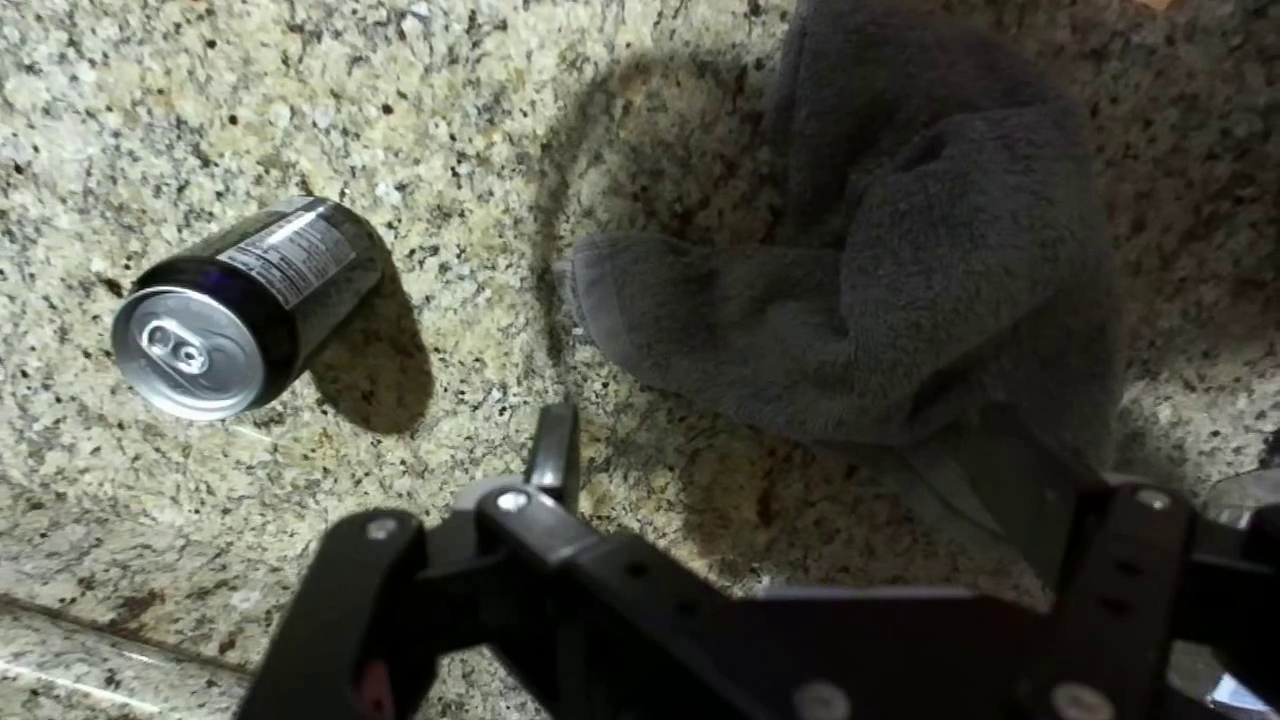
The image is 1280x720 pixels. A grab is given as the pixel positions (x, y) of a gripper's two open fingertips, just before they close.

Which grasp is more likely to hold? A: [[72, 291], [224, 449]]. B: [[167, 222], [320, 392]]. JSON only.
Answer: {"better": "B", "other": "slips"}

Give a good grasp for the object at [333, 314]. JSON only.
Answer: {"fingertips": [[153, 230], [312, 398]]}

